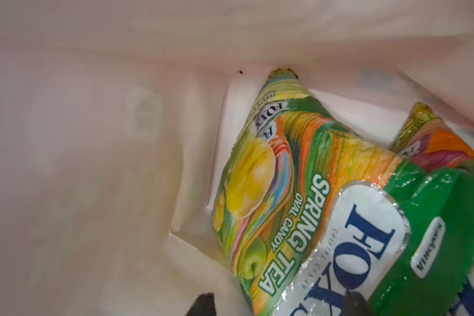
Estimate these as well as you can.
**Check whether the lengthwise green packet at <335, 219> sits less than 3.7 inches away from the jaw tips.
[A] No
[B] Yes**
B

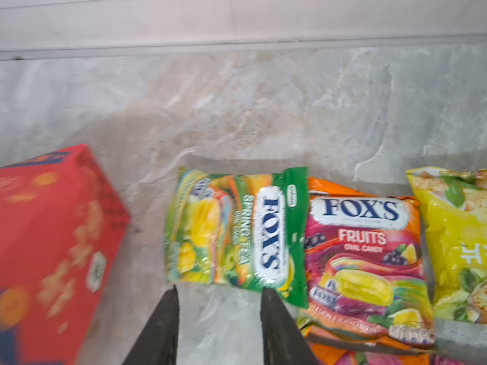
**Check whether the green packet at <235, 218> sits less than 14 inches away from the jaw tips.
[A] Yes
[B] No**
A

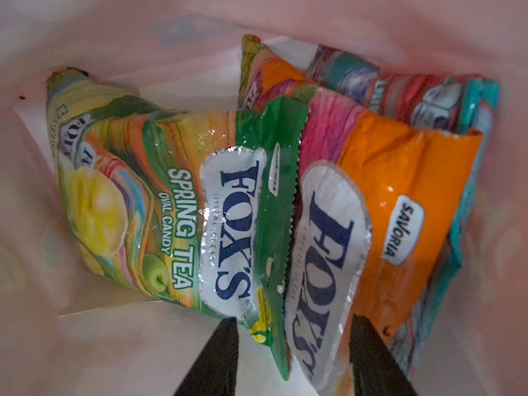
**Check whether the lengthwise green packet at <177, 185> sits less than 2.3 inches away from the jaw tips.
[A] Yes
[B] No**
B

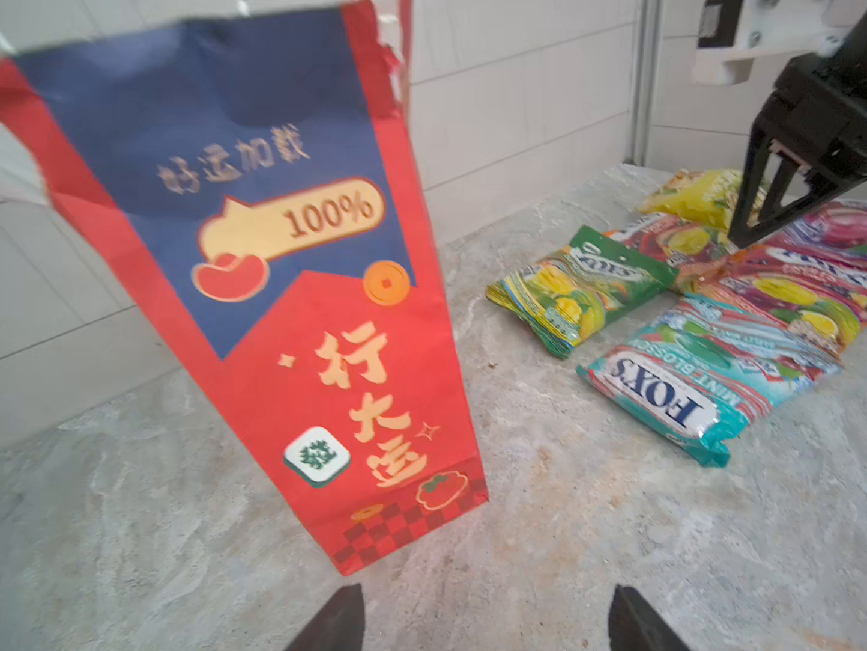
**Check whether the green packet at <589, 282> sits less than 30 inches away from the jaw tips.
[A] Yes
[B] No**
A

